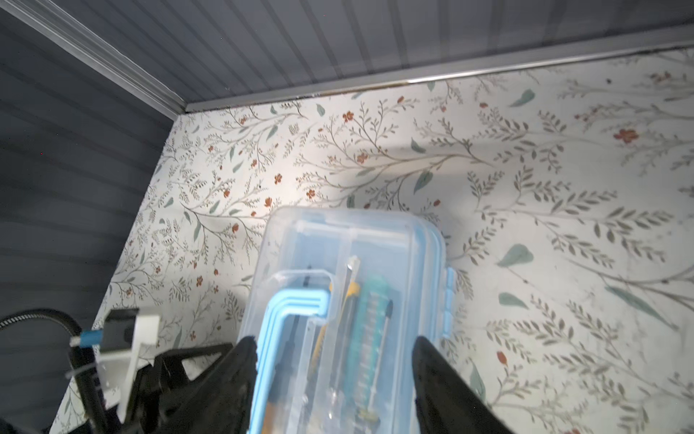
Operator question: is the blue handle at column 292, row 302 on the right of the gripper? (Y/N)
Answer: N
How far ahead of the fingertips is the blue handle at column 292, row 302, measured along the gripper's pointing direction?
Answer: approx. 0.082 m
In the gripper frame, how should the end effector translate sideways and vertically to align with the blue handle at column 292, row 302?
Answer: left: 0.031 m; down: 0.060 m
